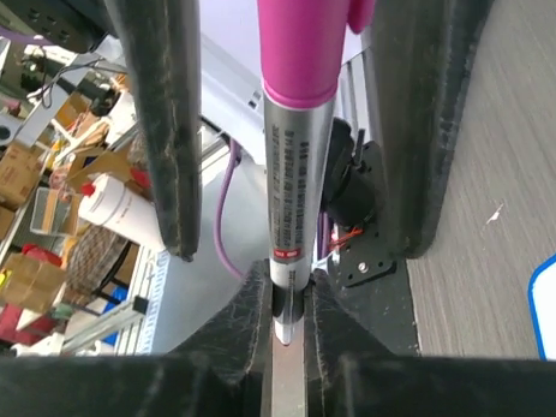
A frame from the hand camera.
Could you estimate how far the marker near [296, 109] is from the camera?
7.0cm.
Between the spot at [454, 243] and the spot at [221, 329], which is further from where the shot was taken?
The spot at [454, 243].
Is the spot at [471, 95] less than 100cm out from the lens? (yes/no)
Yes.
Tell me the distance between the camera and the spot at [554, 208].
40.3cm.
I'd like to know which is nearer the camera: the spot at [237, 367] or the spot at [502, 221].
The spot at [237, 367].
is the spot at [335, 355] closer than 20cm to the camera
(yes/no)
Yes.
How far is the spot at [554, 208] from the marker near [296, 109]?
41.1cm.
